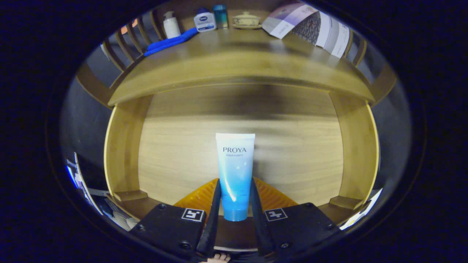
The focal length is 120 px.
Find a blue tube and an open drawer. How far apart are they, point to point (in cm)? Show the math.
Blue tube: pixel (235, 175), depth: about 11.9 cm
Open drawer: pixel (176, 157), depth: about 19.4 cm
Difference in the image plane: about 11.2 cm
Depth difference = 19.4 - 11.9 = 7.5 cm
Distance = sqrt(difference in the image plane^2 + depth difference^2) = sqrt(11.2^2 + 7.5^2) = 13.5 cm
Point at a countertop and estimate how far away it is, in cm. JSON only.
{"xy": [237, 54], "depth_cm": 12.8}
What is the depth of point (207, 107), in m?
0.22
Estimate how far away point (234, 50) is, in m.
0.13
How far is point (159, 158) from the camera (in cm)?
19.5
